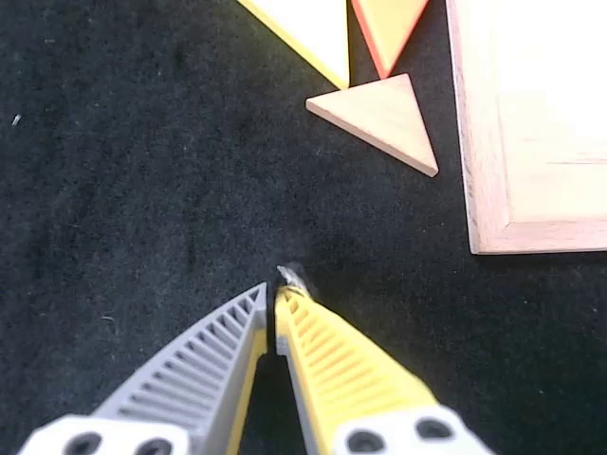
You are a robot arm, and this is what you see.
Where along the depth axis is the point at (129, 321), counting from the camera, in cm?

About 13.8 cm

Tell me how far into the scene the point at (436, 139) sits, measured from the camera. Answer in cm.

About 14.3 cm

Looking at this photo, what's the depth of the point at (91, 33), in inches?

About 6.0 in

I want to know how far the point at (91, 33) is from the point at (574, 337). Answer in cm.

About 18.9 cm

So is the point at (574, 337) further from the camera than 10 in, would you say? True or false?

False

